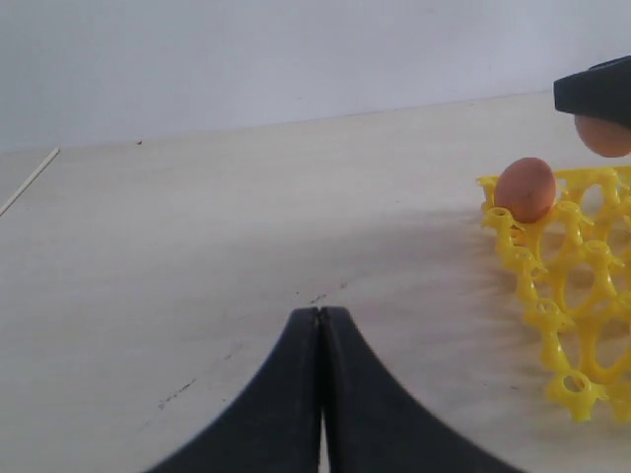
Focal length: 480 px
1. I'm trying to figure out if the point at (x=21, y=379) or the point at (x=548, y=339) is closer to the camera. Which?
The point at (x=548, y=339)
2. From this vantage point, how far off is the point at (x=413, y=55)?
~64.1 cm
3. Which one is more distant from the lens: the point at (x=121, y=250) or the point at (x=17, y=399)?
The point at (x=121, y=250)
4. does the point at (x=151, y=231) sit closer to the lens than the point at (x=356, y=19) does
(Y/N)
Y
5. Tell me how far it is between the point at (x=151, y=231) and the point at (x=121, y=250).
~3.5 cm
